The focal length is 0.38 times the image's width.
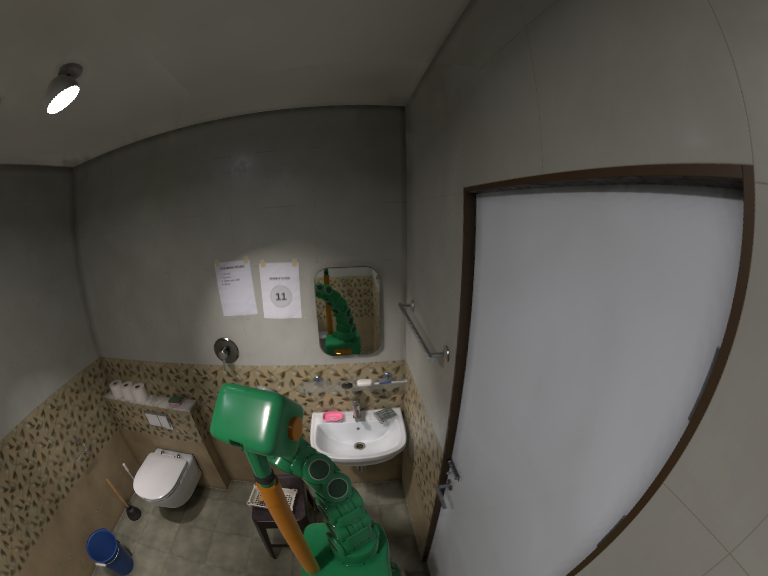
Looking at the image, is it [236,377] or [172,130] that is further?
[236,377]

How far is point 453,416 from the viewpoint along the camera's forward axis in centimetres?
85.9

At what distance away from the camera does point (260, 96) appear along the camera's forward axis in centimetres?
100.1

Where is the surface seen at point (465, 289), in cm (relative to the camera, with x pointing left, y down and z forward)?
(-21.7, 0.4, 75.0)

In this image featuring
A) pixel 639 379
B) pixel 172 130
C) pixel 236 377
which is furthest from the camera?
pixel 236 377

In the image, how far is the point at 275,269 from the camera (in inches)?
55.19

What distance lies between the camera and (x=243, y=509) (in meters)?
1.50

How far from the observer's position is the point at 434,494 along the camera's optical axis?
101.0 cm

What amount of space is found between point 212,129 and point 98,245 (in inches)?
42.92

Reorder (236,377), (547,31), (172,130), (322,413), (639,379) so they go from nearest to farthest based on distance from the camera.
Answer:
(639,379)
(547,31)
(172,130)
(236,377)
(322,413)

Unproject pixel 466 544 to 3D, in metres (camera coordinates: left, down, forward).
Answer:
(-0.284, 0.882, 0.689)

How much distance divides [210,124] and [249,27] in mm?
863

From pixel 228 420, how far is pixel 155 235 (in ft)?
4.65

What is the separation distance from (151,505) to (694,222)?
2955 mm

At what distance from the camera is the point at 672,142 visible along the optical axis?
5.82 inches

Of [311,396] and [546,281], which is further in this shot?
[311,396]

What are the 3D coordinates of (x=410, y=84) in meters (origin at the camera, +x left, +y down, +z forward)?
(-0.111, -0.855, 1.004)

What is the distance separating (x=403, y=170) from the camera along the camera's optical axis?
1358 mm

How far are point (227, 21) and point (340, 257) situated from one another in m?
1.14

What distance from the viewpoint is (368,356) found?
158.9 centimetres

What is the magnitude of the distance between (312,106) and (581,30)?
1.31 meters

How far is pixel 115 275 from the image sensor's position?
4.150 feet

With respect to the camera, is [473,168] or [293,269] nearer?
[473,168]
